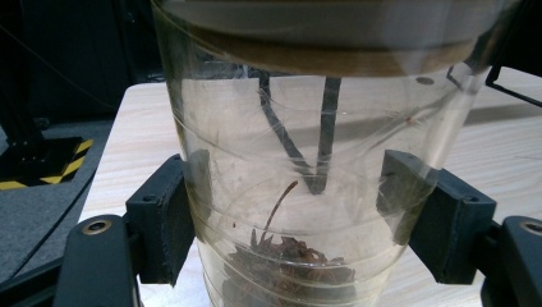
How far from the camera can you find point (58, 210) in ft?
3.284

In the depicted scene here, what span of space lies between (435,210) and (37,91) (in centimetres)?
178.1

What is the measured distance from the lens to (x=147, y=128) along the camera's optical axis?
335mm

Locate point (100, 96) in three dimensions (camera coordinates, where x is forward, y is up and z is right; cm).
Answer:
(143.2, 29.7, -88.9)

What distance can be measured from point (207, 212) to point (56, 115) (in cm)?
177.2

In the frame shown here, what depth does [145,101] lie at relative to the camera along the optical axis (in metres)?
0.396

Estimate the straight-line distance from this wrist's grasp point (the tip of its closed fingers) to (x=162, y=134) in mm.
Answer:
254

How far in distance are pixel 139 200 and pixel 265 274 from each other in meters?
0.038

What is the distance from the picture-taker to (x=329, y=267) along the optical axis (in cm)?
7.1

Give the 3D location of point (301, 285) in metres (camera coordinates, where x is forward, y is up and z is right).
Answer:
(0.073, -0.035, 0.008)

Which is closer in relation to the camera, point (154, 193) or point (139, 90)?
point (154, 193)

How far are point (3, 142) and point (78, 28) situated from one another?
2.135 feet

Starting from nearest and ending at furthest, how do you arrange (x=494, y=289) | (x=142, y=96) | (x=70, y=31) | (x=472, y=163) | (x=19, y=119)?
(x=494, y=289) < (x=472, y=163) < (x=142, y=96) < (x=19, y=119) < (x=70, y=31)

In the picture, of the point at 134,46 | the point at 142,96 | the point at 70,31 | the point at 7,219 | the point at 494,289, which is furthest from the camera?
the point at 134,46

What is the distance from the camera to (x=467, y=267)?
0.256 feet

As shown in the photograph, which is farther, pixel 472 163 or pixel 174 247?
pixel 472 163

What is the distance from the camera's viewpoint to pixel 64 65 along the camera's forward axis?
1.319 m

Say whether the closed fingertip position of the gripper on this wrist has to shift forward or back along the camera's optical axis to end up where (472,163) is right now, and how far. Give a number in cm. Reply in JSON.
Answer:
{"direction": "forward", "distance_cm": 19.5}

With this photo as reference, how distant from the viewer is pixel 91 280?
53 millimetres

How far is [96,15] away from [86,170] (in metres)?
0.694

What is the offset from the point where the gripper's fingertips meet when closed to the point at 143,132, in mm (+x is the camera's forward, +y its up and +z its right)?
(216, 33, -161)

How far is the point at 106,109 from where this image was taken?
147.6 cm

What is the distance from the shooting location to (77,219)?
0.976m

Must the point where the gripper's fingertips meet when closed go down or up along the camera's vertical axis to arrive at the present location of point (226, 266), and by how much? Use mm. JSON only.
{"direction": "down", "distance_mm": 25}

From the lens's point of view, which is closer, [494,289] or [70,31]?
[494,289]

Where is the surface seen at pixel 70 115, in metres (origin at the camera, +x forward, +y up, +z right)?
(1.456, 0.201, -1.060)
